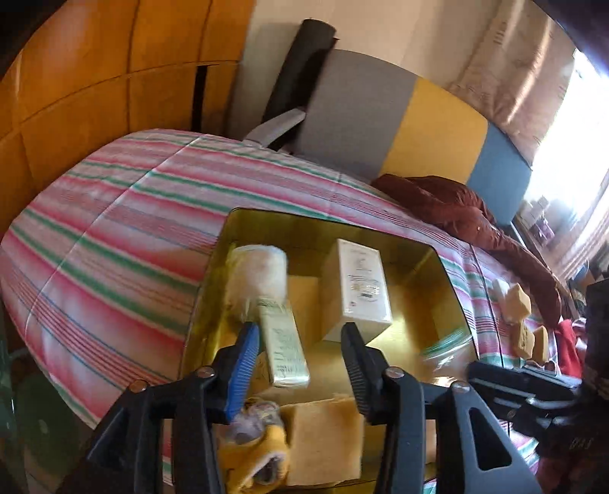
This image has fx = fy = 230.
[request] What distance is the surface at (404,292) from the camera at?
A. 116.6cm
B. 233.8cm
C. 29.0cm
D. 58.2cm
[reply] C. 29.0cm
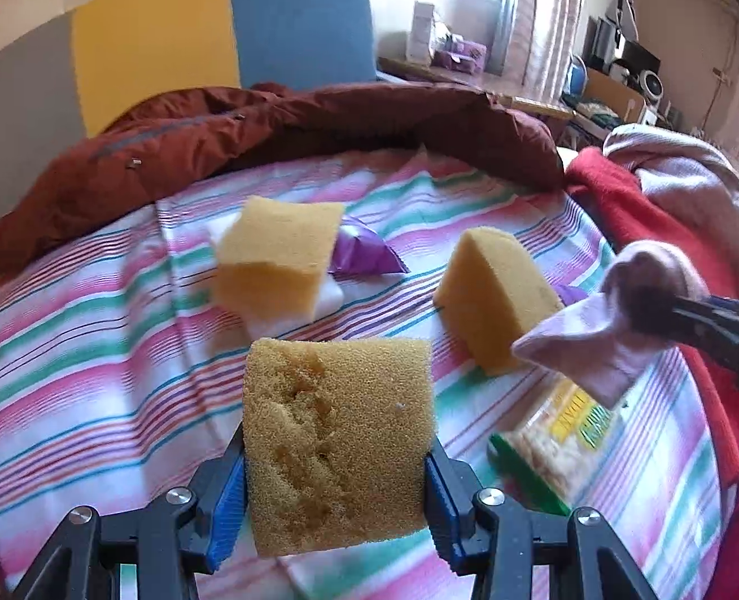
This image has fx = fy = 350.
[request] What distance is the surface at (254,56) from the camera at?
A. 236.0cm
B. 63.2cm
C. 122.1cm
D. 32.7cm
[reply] B. 63.2cm
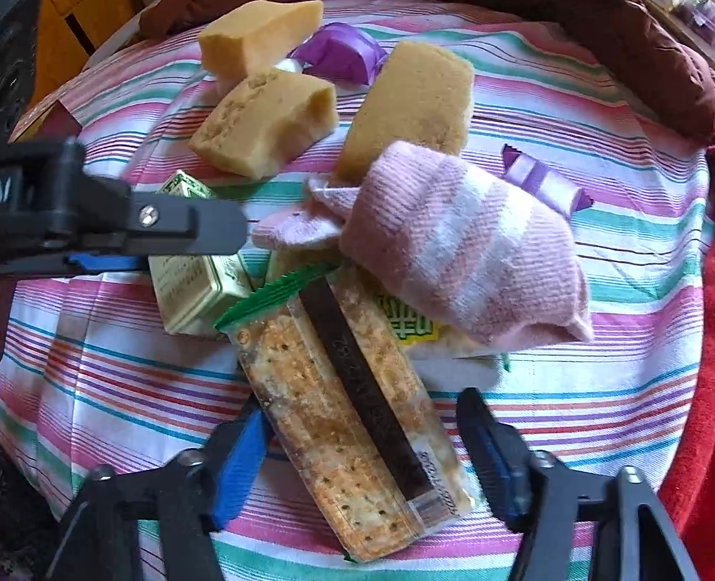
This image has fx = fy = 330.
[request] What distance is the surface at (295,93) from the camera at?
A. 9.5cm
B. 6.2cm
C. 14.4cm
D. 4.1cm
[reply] C. 14.4cm
